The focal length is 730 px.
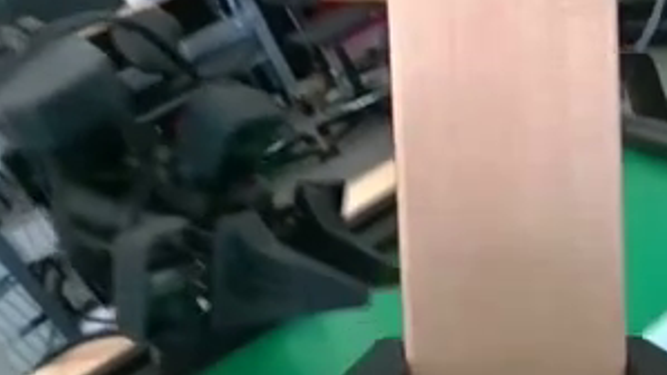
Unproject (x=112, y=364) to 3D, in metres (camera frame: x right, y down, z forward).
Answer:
(-0.171, 0.140, 0.588)

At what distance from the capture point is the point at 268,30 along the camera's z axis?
374.0 centimetres

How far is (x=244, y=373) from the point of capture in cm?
51.8

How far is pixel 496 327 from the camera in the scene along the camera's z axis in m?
0.09

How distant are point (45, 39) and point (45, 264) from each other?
7.649 ft

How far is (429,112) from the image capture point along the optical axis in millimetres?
93

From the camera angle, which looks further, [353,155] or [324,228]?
[353,155]

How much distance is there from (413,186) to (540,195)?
0.053 ft

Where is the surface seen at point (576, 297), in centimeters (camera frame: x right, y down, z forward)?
(3.1, 1.4, 8.9)

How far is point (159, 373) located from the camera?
0.55 m

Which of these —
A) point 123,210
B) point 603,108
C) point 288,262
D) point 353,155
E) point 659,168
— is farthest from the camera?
point 353,155

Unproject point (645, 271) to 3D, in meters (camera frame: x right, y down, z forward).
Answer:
(0.186, 0.049, 0.410)

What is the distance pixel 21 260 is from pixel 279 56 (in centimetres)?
171.5

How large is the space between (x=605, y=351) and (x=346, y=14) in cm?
352.3

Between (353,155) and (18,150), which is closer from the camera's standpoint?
(18,150)

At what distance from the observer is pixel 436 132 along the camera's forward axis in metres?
0.09

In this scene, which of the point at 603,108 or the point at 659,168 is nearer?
the point at 603,108

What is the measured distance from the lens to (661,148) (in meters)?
0.50

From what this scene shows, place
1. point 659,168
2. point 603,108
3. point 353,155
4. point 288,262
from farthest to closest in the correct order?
point 353,155 → point 659,168 → point 288,262 → point 603,108

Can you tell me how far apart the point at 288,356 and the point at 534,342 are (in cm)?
43.6

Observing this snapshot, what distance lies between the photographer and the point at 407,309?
0.09 m

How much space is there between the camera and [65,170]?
16.13 inches
